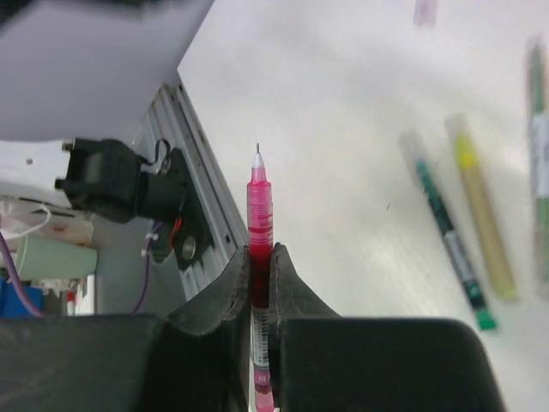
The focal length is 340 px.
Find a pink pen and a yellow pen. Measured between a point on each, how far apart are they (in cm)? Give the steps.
Pink pen: at (260, 201), depth ≈ 14.0 cm
Yellow pen: at (496, 262), depth ≈ 19.0 cm
Gap across the image ≈ 13.5 cm
Depth gap = 19.0 − 14.0 = 5.0 cm
Straight-line distance = √(gap across the image² + depth gap²) = √(13.5² + 5.0²) = 14.4 cm
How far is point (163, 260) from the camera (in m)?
0.484
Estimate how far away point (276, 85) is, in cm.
38.8
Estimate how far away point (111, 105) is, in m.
0.640
